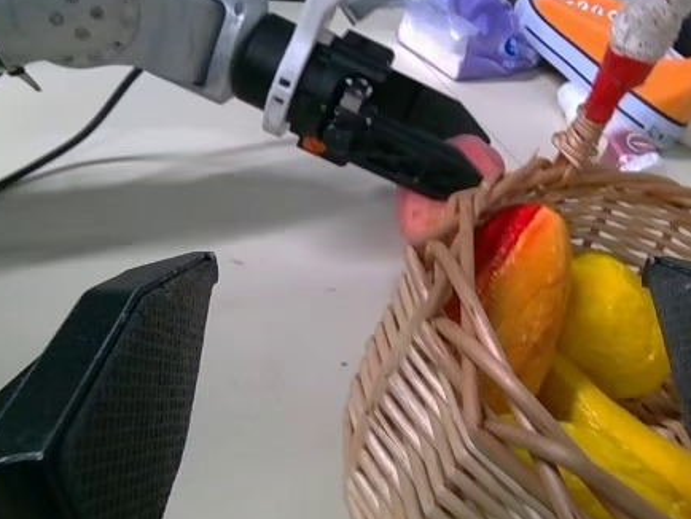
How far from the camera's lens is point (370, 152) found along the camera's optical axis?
0.31 m

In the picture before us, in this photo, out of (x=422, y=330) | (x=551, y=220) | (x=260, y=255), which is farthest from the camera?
(x=260, y=255)

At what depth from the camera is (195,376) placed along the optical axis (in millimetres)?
93

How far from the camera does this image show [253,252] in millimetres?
338

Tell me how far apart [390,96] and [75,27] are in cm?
15.5

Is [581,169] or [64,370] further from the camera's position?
[581,169]

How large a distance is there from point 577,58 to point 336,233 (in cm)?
32.4

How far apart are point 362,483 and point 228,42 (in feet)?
0.68

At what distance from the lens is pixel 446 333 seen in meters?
0.17

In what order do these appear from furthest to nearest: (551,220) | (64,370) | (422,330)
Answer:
(551,220) > (422,330) > (64,370)

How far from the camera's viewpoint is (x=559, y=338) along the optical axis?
0.26 metres

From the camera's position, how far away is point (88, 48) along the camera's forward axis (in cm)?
28.2

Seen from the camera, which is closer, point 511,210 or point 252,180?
point 511,210

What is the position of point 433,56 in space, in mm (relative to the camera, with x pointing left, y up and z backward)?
(-83, 189, -576)

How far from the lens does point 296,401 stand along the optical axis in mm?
269

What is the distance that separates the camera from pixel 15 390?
0.212ft

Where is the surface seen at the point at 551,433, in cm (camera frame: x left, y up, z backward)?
(-4.8, -4.1, -14.5)

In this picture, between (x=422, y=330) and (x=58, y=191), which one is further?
(x=58, y=191)

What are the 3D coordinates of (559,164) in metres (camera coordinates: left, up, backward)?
(-0.088, 0.039, -0.254)

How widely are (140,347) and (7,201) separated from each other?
31.3cm

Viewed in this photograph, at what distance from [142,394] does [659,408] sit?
0.28 meters

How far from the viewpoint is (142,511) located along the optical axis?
0.07 meters

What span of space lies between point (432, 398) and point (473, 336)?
23mm
